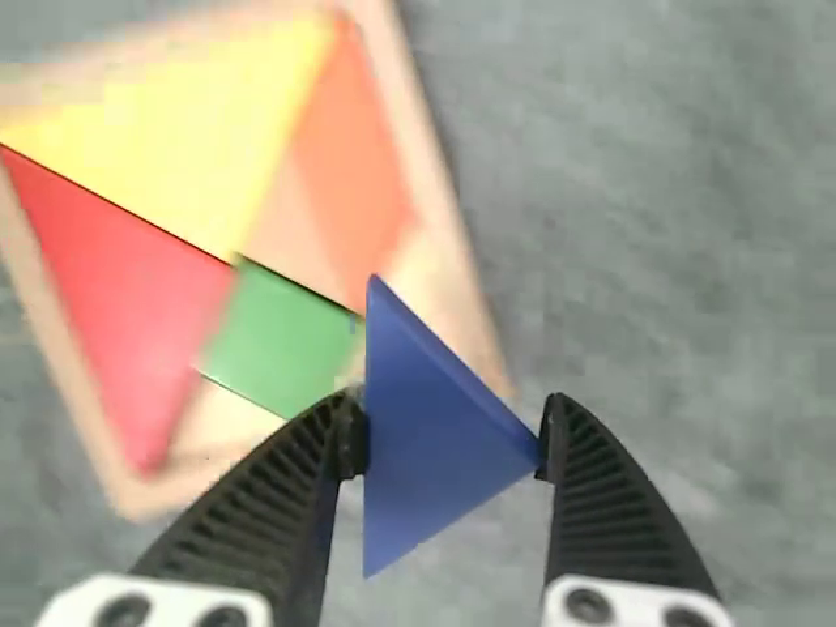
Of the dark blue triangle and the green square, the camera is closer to the dark blue triangle.
